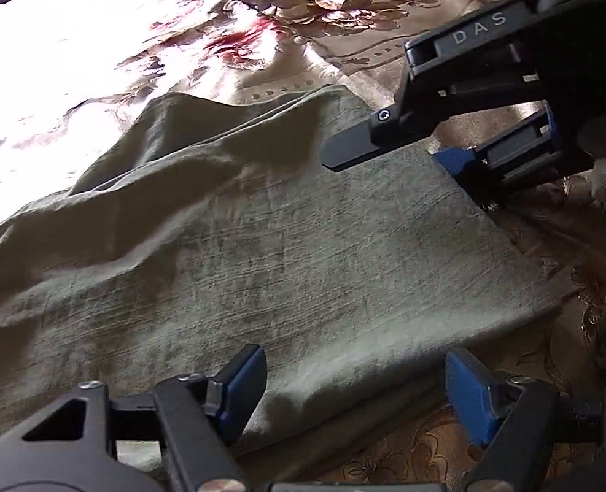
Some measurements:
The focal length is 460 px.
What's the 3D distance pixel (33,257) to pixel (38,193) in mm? 92
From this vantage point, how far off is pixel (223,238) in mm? 210
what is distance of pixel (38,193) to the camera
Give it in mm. 269
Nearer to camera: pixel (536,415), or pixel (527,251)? pixel (536,415)
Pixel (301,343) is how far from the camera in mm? 176
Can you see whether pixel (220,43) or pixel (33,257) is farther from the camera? pixel (220,43)
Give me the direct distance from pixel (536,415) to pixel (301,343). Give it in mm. 109
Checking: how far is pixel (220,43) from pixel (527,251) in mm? 311
